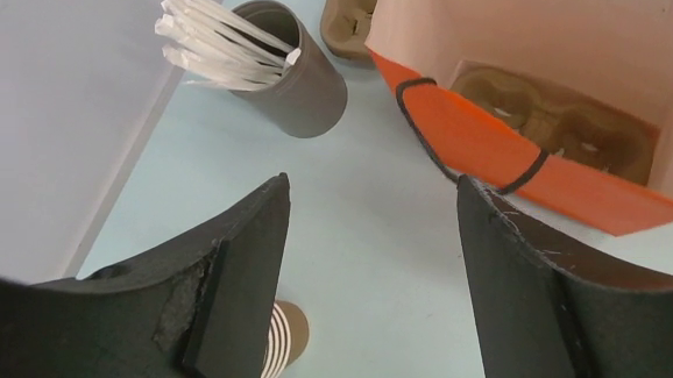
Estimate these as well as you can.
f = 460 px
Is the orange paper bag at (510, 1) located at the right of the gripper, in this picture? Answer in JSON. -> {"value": true}
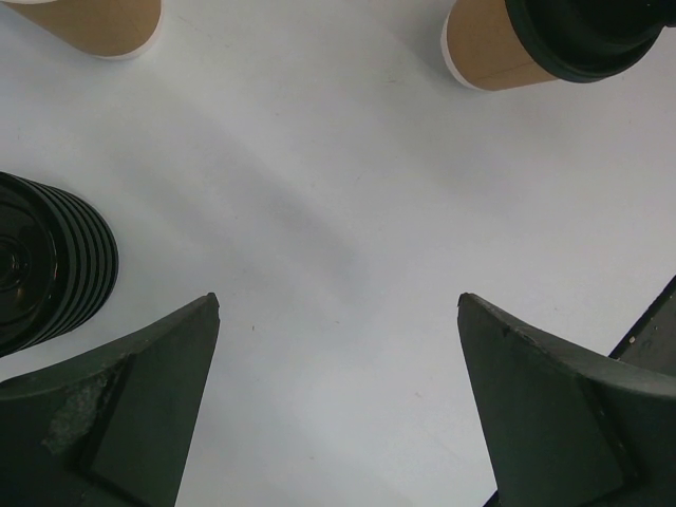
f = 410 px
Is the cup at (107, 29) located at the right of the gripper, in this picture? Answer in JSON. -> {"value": false}
